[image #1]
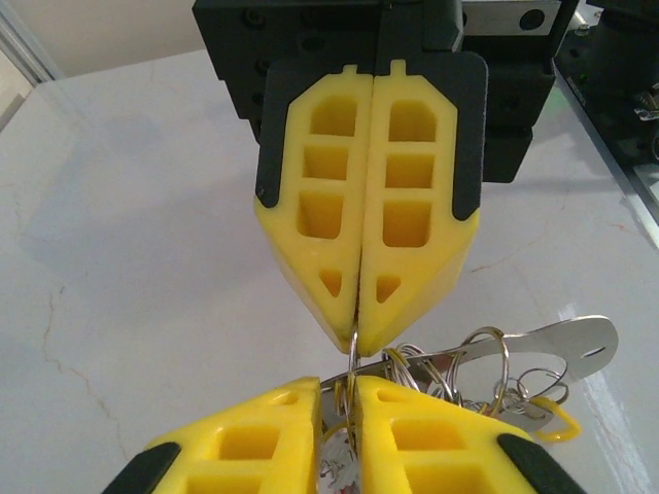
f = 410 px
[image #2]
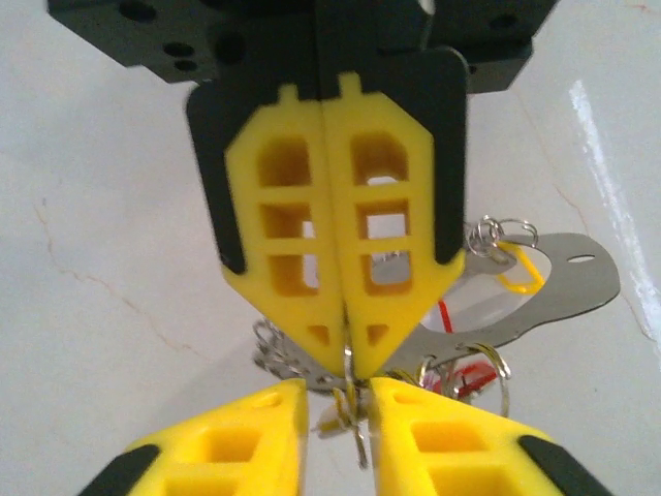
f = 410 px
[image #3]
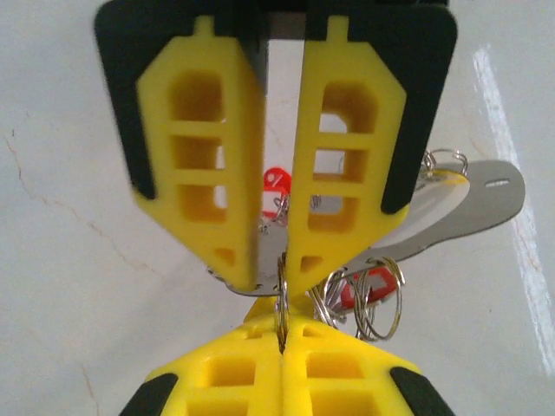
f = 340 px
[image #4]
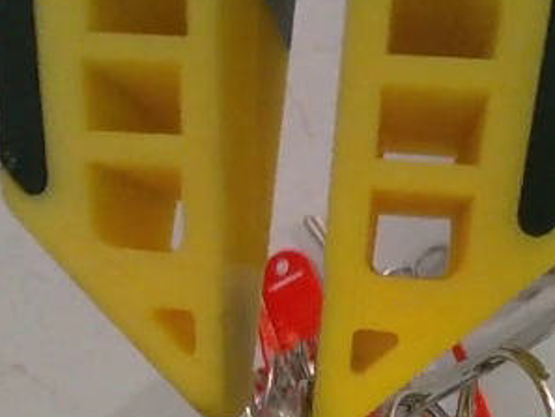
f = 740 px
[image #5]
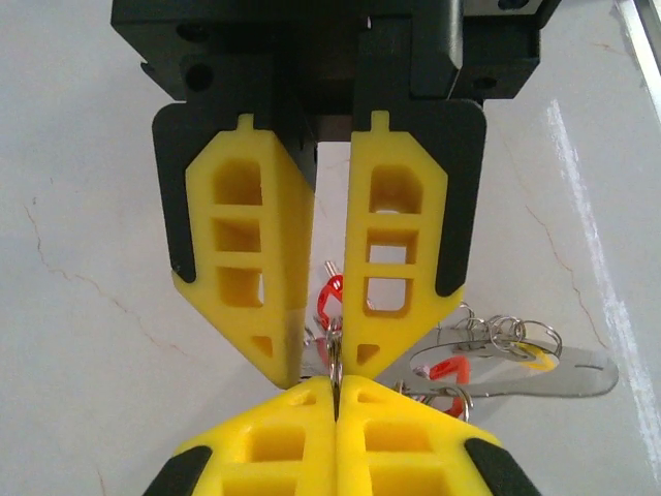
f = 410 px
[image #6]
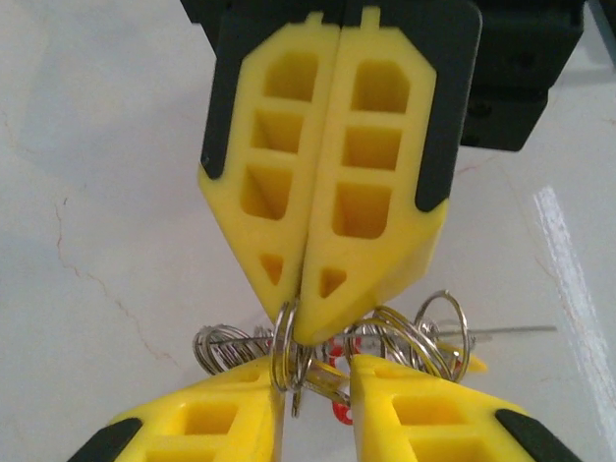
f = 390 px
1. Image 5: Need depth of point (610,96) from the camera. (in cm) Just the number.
25.7
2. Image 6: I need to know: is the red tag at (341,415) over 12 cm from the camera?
Yes
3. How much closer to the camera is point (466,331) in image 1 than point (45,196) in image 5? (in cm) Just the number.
8.5
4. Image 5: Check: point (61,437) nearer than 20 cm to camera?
No
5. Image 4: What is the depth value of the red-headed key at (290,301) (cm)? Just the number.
26.4
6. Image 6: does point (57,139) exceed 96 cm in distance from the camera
No
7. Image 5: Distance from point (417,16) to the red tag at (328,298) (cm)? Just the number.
21.8
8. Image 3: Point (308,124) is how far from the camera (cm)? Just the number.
6.5
